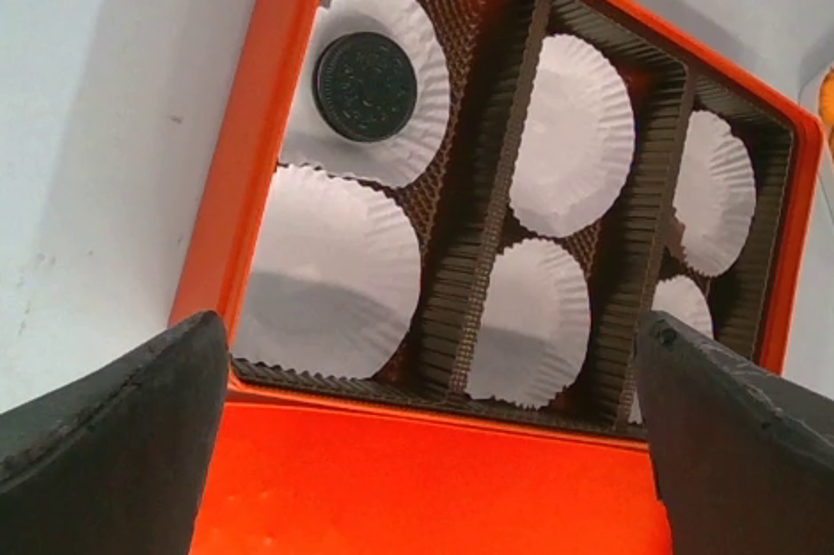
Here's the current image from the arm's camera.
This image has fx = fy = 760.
If I jog the gripper right, will it be heading away from the black cookie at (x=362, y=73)? -> Yes
Straight-line distance from the fingertips of the gripper to the pleated white paper liner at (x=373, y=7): greater than 100 mm? -> Yes
Suppose the gripper extends 430 mm forward. Do the fingertips end up short of the point level with the black cookie? -> No
